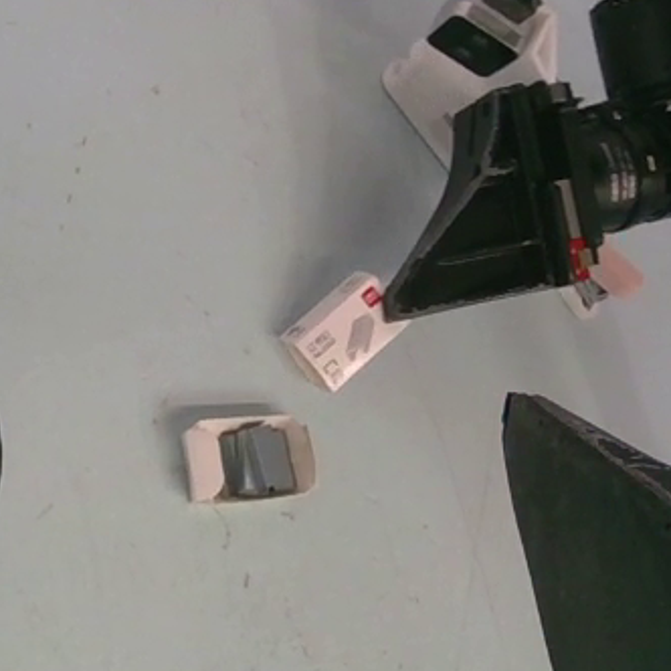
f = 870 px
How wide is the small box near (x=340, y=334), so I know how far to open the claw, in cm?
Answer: 3.5
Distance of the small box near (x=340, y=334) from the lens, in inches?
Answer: 16.2
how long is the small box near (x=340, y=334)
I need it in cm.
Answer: 5.2
